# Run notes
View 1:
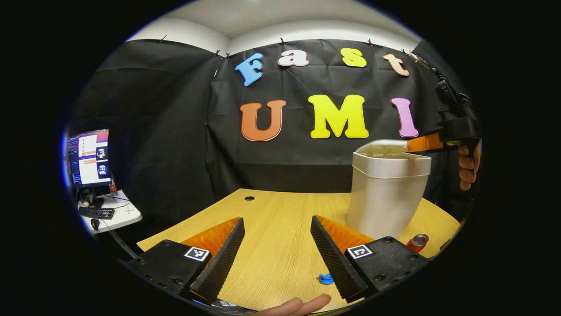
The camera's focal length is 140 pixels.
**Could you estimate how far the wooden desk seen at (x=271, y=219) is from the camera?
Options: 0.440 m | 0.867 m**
0.440 m

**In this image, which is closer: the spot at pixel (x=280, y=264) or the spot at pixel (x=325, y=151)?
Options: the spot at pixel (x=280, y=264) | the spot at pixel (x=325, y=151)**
the spot at pixel (x=280, y=264)

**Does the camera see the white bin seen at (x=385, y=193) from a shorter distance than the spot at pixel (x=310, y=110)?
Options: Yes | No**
Yes

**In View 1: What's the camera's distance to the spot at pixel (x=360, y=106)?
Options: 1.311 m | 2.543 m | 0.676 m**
0.676 m

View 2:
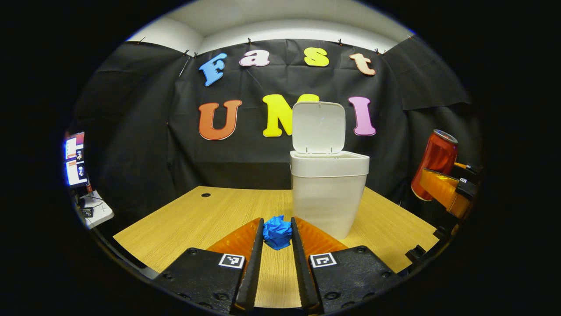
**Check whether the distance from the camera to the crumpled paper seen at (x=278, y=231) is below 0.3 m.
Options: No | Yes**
Yes

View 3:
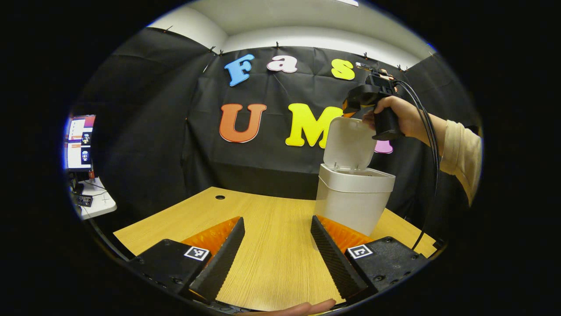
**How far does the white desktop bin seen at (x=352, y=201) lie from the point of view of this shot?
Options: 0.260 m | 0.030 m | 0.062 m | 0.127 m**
0.260 m

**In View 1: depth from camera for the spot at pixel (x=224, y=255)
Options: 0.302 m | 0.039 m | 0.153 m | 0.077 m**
0.077 m

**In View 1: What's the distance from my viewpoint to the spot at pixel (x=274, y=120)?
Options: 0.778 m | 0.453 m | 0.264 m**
0.778 m

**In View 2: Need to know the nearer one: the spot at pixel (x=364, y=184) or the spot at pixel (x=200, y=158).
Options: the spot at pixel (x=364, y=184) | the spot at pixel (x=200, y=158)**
the spot at pixel (x=364, y=184)

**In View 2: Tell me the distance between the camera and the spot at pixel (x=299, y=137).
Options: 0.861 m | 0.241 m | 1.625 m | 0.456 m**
0.456 m

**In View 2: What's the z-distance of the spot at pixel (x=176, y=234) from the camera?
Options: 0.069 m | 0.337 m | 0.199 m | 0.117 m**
0.337 m

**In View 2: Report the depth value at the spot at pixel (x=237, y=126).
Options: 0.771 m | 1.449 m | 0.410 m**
0.771 m

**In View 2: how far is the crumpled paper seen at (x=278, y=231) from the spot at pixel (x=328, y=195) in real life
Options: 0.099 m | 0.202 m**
0.202 m

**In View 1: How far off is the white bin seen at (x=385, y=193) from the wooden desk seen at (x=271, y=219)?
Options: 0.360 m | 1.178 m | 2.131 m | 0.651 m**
0.360 m

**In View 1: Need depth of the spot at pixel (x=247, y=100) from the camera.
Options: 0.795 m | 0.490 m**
0.795 m

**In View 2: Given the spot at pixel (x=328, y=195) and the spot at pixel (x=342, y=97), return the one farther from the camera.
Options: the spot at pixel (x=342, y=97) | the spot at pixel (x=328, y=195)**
the spot at pixel (x=342, y=97)

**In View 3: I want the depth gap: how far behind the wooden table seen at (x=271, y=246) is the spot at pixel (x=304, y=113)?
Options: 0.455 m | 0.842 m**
0.455 m

